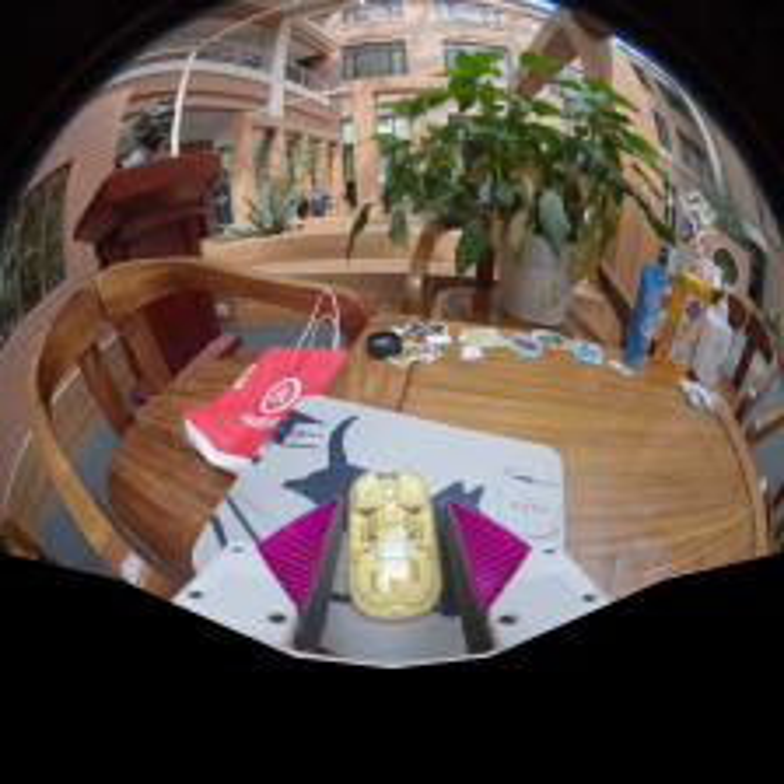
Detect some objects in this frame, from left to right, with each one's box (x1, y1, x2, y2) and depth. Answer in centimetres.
wooden chair: [98, 259, 368, 396], 60.6 cm
red paper bag: [186, 298, 346, 472], 46.1 cm
yellow toy car: [346, 472, 441, 620], 16.2 cm
black computer mouse: [368, 332, 402, 357], 36.7 cm
sticker: [508, 332, 542, 357], 40.7 cm
sticker: [532, 329, 570, 350], 41.2 cm
sticker: [574, 340, 602, 364], 39.1 cm

